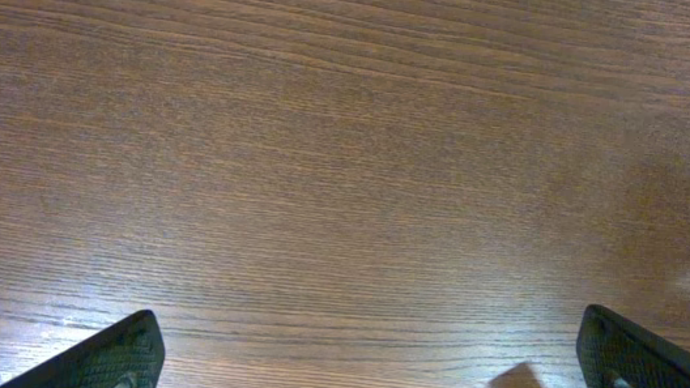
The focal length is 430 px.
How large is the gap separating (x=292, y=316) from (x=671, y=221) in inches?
9.05

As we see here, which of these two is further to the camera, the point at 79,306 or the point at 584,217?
the point at 79,306

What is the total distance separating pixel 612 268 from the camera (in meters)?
0.242

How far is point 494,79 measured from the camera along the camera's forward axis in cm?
22.1

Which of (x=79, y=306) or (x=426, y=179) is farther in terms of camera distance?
(x=79, y=306)

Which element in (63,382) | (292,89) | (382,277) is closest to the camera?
(63,382)

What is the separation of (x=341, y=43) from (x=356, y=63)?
12mm

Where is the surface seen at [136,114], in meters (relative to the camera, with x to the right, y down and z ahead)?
(-0.110, -0.043, 0.231)

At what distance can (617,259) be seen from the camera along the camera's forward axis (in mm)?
241

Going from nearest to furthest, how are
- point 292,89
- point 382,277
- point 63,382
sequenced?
point 63,382 < point 292,89 < point 382,277

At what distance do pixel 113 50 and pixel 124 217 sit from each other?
0.090m

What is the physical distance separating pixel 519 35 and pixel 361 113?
93 mm

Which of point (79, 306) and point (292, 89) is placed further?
point (79, 306)

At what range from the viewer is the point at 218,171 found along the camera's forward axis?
0.237m

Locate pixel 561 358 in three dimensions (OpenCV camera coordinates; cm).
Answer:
(13.4, 10.2, 25.6)

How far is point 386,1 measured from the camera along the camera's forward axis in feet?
0.705

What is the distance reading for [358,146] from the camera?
0.231m

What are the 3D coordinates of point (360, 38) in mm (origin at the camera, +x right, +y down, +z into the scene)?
(8, -81, 219)

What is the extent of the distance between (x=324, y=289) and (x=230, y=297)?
0.055 meters

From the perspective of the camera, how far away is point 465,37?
217mm

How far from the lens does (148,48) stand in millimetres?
224

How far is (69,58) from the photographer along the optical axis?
22.6cm

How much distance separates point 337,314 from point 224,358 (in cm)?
7.4
